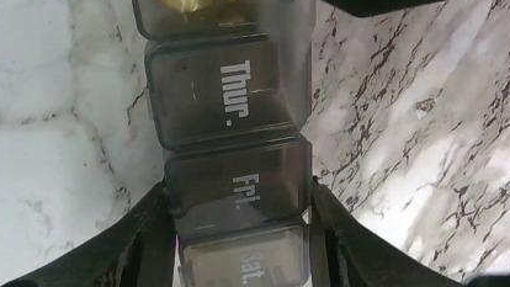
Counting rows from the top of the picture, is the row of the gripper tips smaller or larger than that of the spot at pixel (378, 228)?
smaller

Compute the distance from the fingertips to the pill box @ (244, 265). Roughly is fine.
21 mm

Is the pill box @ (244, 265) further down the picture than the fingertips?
yes

